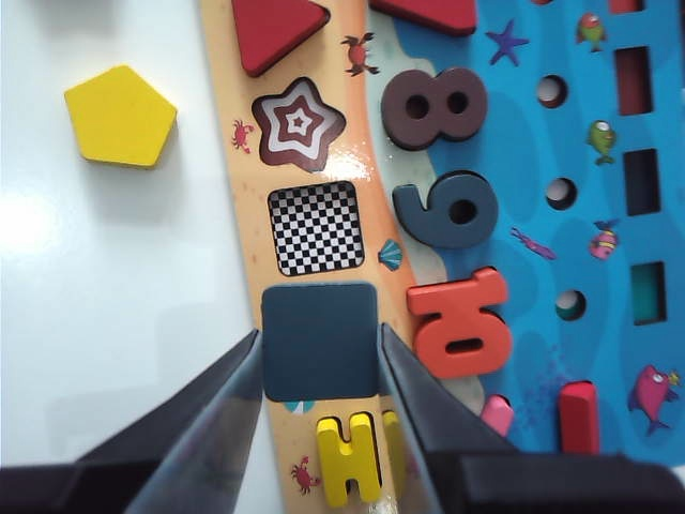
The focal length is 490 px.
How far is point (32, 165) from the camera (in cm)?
16.9
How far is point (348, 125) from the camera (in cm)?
18.4
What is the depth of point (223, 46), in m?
0.18
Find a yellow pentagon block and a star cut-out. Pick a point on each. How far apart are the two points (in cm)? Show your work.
Yellow pentagon block: at (122, 120), depth ≈ 16.7 cm
Star cut-out: at (289, 141), depth ≈ 18.6 cm
Gap in the image plane ≈ 5.4 cm
Depth gap = 18.6 − 16.7 = 1.9 cm
Distance = √(gap in the image plane² + depth gap²) = √(5.4² + 1.9²) = 5.7 cm
